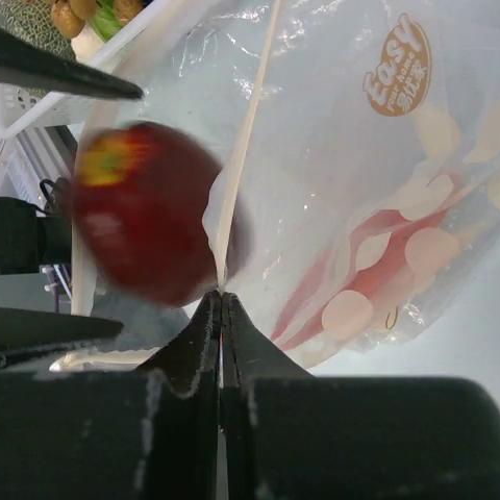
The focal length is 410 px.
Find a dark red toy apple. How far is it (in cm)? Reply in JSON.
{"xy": [143, 181], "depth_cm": 15.1}
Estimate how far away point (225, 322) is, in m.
0.11
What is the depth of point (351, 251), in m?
0.32
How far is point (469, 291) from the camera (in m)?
0.27
